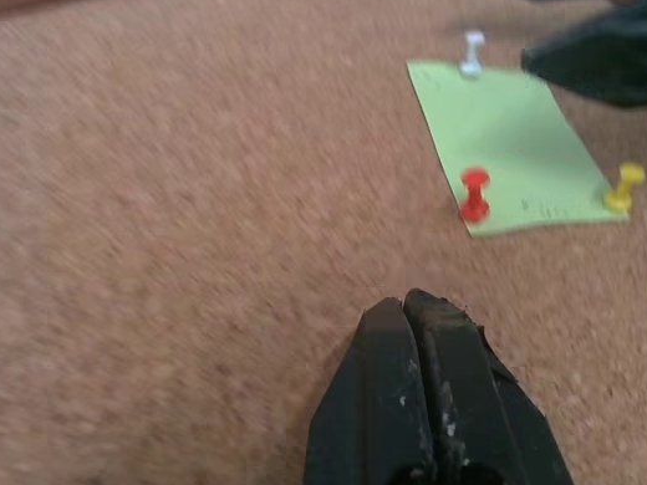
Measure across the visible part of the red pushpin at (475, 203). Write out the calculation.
Physical span: about 1.5 cm
Edges: (475, 168), (475, 223)
Span in the image = 223 - 168 = 55 px
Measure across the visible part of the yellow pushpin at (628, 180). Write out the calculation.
Physical span: about 1.5 cm
Edges: (613, 211), (637, 163)
Span in the image = sqrt((637 - 613)^2 + (211 - 163)^2) = 54 px
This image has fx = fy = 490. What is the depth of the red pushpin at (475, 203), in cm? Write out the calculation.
Distance from the camera = focal length * physical span / span in the image = 490 * 1.5 / 55 = 13.4 cm
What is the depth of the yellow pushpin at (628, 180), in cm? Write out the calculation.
Distance from the camera = focal length * physical span / span in the image = 490 * 1.5 / 54 = 13.6 cm
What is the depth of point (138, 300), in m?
0.102
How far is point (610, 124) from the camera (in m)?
0.171
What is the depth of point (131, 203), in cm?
11.7
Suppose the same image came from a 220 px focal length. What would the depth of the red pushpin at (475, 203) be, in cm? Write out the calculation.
Distance from the camera = focal length * physical span / span in the image = 220 * 1.5 / 55 = 6.0 cm
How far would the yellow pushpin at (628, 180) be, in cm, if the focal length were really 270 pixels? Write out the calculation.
Distance from the camera = focal length * physical span / span in the image = 270 * 1.5 / 54 = 7.5 cm
